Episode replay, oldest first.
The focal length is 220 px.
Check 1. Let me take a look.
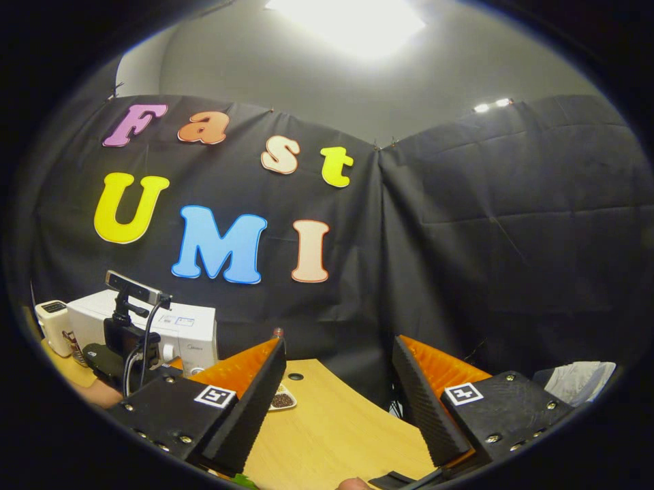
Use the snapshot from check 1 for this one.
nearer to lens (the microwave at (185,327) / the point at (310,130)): The microwave at (185,327)
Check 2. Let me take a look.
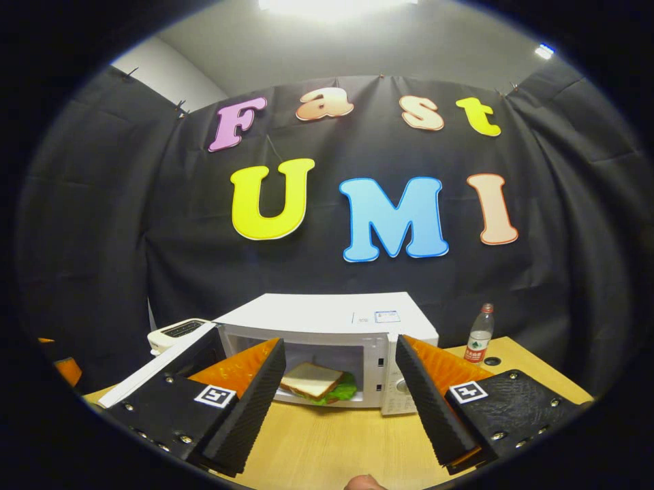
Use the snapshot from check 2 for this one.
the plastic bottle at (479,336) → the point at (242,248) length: 0.76 meters
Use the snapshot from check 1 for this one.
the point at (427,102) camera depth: 1.44 meters
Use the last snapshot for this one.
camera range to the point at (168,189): 0.78 meters
